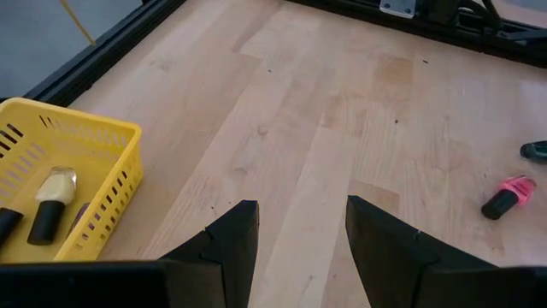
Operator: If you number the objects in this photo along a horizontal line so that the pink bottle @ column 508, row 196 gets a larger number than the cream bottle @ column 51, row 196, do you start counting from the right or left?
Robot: Left
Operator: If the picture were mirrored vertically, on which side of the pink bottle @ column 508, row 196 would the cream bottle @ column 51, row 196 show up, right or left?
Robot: Left
